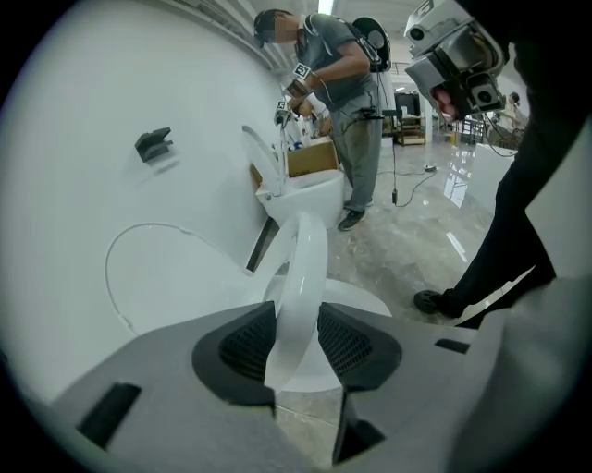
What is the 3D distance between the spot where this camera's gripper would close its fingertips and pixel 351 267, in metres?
0.87

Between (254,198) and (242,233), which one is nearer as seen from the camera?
(242,233)

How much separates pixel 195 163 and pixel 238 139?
24.50 inches

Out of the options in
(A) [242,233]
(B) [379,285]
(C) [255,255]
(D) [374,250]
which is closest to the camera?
(B) [379,285]

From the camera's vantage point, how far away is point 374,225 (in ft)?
3.54

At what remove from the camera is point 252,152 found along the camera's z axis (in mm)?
783

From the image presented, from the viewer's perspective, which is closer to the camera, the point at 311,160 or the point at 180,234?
the point at 180,234

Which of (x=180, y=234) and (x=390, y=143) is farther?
(x=390, y=143)

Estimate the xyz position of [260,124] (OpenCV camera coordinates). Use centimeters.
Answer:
(-48.8, -150.0, 155.2)

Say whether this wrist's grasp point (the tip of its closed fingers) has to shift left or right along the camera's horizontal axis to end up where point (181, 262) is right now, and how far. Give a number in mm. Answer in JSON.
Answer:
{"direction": "left", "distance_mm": 325}

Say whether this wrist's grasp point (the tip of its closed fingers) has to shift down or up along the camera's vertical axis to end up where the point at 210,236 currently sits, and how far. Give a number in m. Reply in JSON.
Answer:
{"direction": "up", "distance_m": 0.046}

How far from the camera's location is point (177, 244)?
1.057ft

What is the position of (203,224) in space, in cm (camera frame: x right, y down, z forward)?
(-54.5, -6.9, 73.3)

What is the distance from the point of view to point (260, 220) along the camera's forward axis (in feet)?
4.44

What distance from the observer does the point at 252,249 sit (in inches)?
45.75

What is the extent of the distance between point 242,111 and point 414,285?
2.15 metres

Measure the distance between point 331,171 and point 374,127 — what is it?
48.5 cm

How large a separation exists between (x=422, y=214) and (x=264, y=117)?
232.9 centimetres

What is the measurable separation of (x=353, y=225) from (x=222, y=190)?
105.1 cm

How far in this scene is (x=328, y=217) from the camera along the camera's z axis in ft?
3.70

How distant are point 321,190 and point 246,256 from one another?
2.515ft

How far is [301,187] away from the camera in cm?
112.1

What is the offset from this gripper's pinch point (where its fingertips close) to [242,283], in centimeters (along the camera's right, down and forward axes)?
(-20.3, 11.8, 36.2)

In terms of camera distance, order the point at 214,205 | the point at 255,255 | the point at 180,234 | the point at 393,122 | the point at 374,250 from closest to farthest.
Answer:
the point at 180,234 < the point at 214,205 < the point at 374,250 < the point at 255,255 < the point at 393,122

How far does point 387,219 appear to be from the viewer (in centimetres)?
108.0

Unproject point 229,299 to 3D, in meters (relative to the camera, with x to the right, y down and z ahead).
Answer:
(-0.219, 0.211, 0.410)

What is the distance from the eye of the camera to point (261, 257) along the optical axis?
1.22 meters
